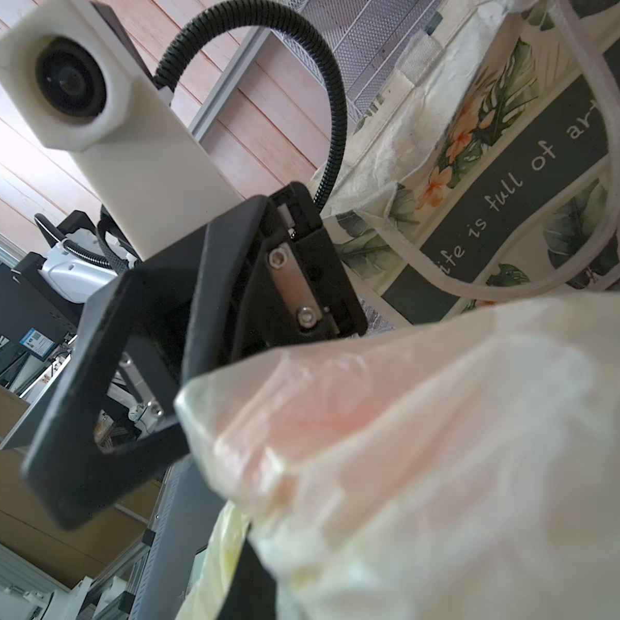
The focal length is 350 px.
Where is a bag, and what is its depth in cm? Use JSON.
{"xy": [483, 190], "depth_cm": 31.4}
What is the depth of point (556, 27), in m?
0.24
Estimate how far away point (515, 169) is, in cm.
30.7
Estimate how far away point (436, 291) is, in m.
0.32
